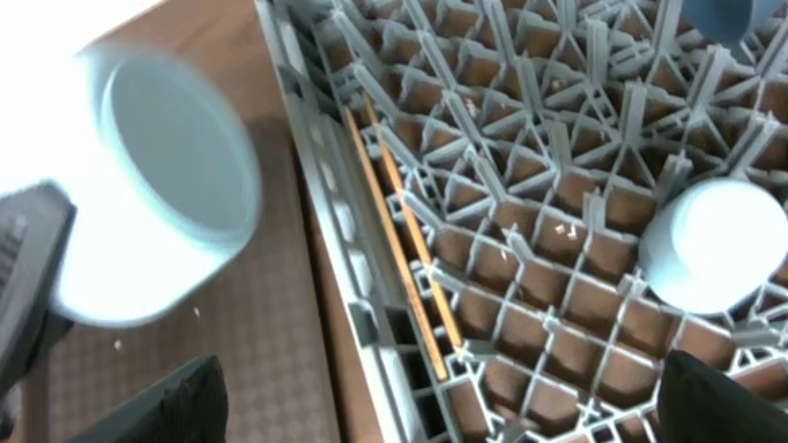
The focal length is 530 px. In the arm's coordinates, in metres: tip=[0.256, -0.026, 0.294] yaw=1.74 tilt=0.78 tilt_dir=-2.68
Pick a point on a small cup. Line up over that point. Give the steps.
Small cup: at (717, 237)
Spot straight below the gripper: (557, 379)
Offset right in the picture ~ 0.091 m
Offset up in the picture ~ 0.071 m
Picture right, in the arm's axes = (cos(yaw), sin(yaw)) = (cos(1.74), sin(1.74)) = (-0.168, 0.986)
Picture up, in the arm's axes = (-sin(yaw), cos(yaw)) = (-0.986, -0.168)
Move = offset right * picture right + offset up * picture up = 0.091 * (-0.168, 0.986) + 0.071 * (-0.986, -0.168) = (-0.085, 0.078) m
New position = tip + move = (0.256, -0.026) + (-0.085, 0.078) = (0.171, 0.052) m
Length of the move = sqrt((-0.085)**2 + 0.078**2) = 0.115 m
Lined up before the move (within 0.02 m)? 0.115 >= 0.02, so no
